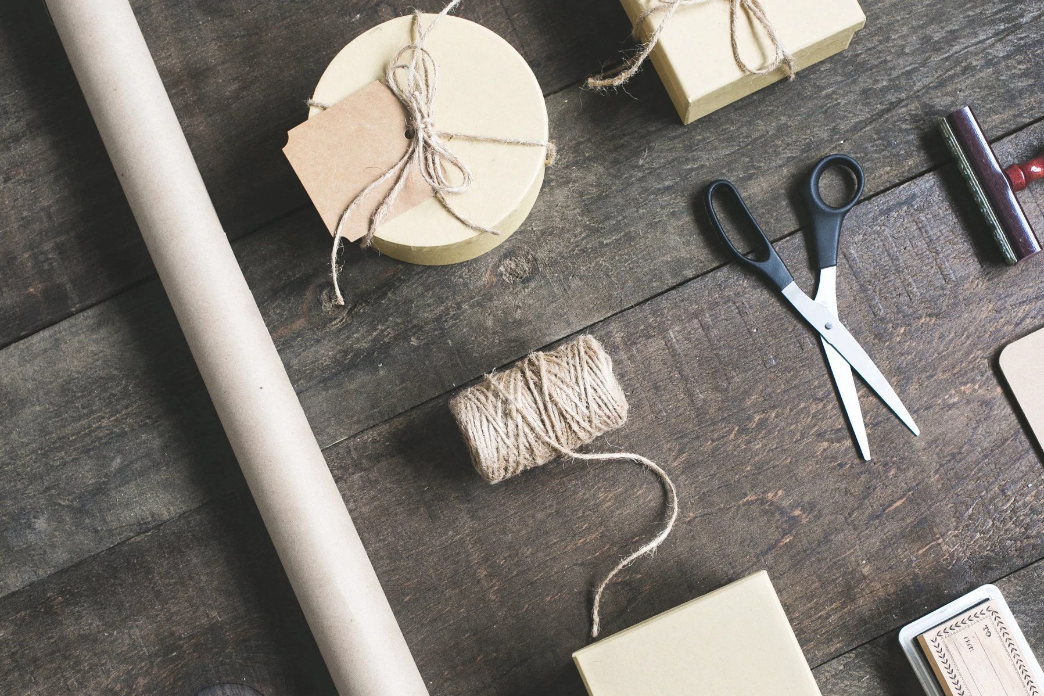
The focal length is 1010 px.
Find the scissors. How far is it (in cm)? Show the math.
Position in the image: (824, 293)
Opposite edges: (728, 182), (870, 458)
Span in the image = √((870 − 728)² + (458 − 182)²) = 310 px
Real span ≈ 21.0 cm
Distance = focal length × real span ÷ span in the image = 1010 × 21.0 ÷ 310 = 68.4 cm
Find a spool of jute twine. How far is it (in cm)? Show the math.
Position in the image: (553, 426)
Opposite edges: (504, 372), (660, 544)
Span in the image = √((660 − 504)² + (544 − 372)²) = 232 px
Real span ≈ 14.4 cm
Distance = focal length × real span ÷ span in the image = 1010 × 14.4 ÷ 232 = 62.7 cm
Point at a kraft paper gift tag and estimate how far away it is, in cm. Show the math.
Position in the image: (354, 157)
Opposite edges: (344, 236), (363, 86)
Span in the image = √((363 − 344)² + (236 − 86)²) = 151 px
Real span ≈ 9.4 cm
Distance = focal length × real span ÷ span in the image = 1010 × 9.4 ÷ 151 = 62.9 cm
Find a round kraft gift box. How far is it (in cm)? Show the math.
Position in the image: (463, 110)
Opposite edges: (424, 14), (489, 249)
Span in the image = √((489 − 424)² + (249 − 14)²) = 244 px
Real span ≈ 15.2 cm
Distance = focal length × real span ÷ span in the image = 1010 × 15.2 ÷ 244 = 62.9 cm
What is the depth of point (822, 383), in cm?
68.8
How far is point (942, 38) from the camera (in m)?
0.697
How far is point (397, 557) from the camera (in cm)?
68.2
